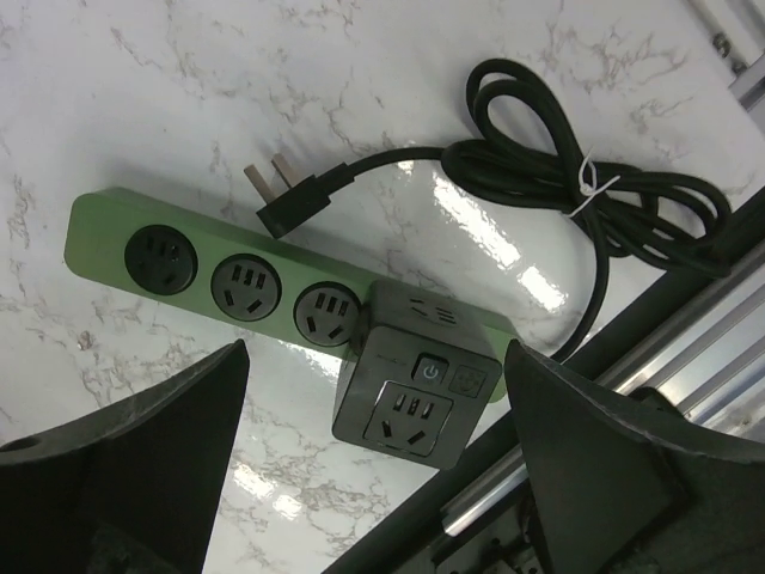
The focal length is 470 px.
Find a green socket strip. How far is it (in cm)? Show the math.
Position in the image: (104, 220)
Edges: (204, 315), (232, 226)
Apparent size = √((232 - 204)² + (315 - 226)²) = 93 px
Real size ≈ 5.0 cm
Distance = focal length · real size / apparent size = 470 · 5.0 / 93 = 25.3 cm
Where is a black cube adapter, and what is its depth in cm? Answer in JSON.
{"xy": [421, 371], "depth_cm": 19.1}
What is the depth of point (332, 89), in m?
0.242
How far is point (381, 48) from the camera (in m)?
0.237
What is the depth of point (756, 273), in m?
0.278
